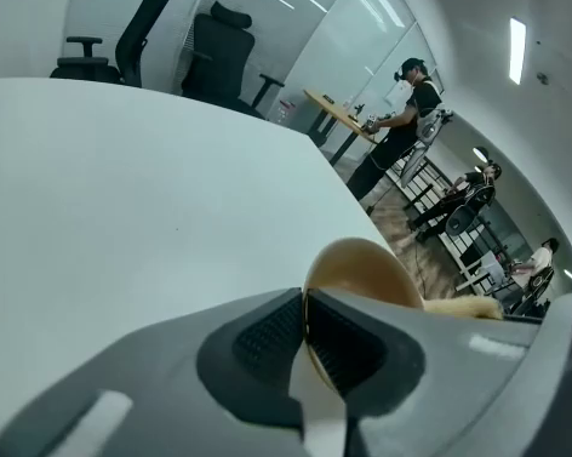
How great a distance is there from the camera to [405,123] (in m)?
1.099

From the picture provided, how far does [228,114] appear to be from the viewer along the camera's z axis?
30.7 cm

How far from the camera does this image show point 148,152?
173mm

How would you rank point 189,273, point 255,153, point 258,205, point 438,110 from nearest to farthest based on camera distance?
1. point 189,273
2. point 258,205
3. point 255,153
4. point 438,110

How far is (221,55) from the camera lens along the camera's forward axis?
92.1cm

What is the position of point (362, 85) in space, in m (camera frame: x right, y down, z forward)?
(0.991, -1.843, 1.809)

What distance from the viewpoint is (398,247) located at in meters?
1.961

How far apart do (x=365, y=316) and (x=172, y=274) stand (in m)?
0.131

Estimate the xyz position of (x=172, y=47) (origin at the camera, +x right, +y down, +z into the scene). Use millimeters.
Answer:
(-975, -1405, 932)

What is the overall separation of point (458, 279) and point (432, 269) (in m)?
1.067

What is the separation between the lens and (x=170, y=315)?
11.3 cm

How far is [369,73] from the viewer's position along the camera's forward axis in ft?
5.449

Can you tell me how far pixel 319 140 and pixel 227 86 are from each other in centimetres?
128.1

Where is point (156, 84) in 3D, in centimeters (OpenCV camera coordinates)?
(-118.0, -120.5, 113.6)

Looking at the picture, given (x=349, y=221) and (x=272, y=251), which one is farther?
(x=349, y=221)

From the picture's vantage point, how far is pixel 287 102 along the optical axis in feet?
5.543

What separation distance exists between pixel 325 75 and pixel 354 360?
2.345m

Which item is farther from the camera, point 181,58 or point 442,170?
point 442,170

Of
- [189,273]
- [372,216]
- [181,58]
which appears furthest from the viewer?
[372,216]

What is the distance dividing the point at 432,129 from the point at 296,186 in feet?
4.662

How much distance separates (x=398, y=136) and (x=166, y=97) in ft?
5.099

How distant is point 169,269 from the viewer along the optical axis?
12.9 centimetres

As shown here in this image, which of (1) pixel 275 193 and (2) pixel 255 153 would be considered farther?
(2) pixel 255 153
